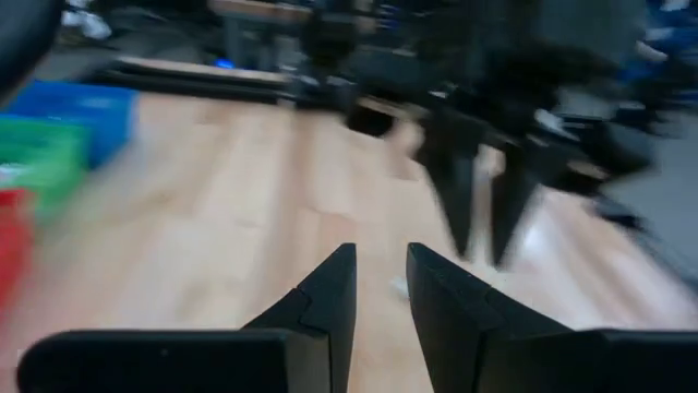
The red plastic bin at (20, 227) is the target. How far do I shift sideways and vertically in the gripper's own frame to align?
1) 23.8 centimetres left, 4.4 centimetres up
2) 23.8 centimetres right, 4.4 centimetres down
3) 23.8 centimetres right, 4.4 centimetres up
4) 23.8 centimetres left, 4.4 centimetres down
4)
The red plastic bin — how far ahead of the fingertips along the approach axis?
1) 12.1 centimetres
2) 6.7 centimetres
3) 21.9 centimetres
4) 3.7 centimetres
1)
